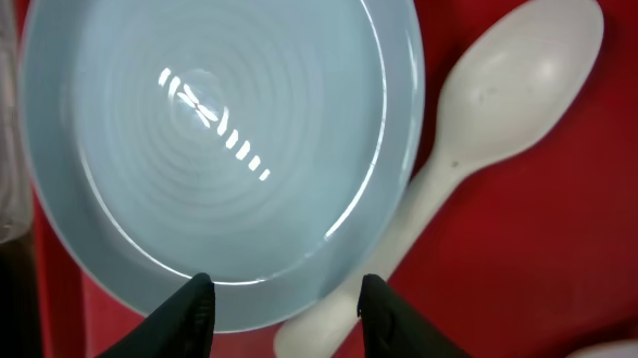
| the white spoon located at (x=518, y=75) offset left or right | 67 millimetres to the right |
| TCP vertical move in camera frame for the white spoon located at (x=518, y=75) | Up |
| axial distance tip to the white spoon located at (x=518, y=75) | 30 millimetres |
